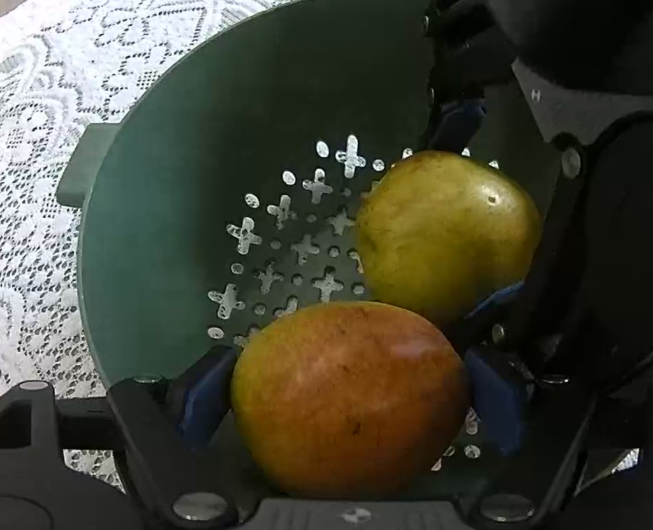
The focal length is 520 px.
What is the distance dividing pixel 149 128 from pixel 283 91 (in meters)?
0.06

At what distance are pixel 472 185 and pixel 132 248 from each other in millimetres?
117

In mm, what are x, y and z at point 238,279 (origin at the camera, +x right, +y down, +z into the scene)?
(-39, 7, 226)

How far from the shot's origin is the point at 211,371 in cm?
12.5

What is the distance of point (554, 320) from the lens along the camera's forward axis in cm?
13.0

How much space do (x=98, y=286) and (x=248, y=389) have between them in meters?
0.06

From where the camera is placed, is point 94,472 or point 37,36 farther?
point 37,36

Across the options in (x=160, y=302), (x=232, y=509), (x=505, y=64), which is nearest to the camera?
(x=232, y=509)

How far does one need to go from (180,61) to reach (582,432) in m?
0.17

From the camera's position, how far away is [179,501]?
6.3 cm

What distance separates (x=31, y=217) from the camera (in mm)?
257

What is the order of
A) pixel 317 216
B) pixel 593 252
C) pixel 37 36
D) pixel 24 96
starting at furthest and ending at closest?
pixel 37 36 → pixel 24 96 → pixel 317 216 → pixel 593 252

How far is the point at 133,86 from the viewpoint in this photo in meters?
0.29

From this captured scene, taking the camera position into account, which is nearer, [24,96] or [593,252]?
[593,252]

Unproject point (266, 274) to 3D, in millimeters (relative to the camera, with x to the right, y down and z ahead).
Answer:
(-26, 4, 229)

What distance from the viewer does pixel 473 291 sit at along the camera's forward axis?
0.17m

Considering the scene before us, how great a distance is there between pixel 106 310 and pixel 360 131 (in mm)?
147

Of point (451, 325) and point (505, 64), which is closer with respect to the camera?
point (505, 64)

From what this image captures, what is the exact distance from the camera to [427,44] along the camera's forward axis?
202mm

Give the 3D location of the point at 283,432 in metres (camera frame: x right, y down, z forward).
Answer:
(-0.010, 0.038, 0.115)

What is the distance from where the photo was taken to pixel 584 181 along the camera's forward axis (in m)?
0.11

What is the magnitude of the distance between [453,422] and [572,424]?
0.04m

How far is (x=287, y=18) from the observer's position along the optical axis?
7.51 inches
